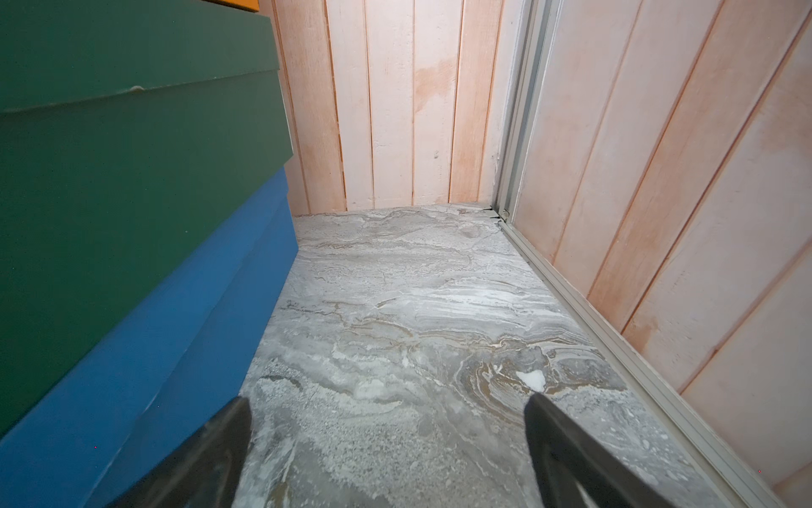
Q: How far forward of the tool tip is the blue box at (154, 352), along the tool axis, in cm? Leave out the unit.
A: 4.6
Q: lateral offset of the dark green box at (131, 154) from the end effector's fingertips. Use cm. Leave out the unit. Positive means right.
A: -12.0
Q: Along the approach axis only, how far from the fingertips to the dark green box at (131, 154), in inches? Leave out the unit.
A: 2.8
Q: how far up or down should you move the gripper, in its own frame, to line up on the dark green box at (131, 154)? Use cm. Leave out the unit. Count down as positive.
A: -6.7
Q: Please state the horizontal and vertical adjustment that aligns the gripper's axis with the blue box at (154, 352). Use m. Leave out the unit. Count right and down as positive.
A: -0.123, 0.022
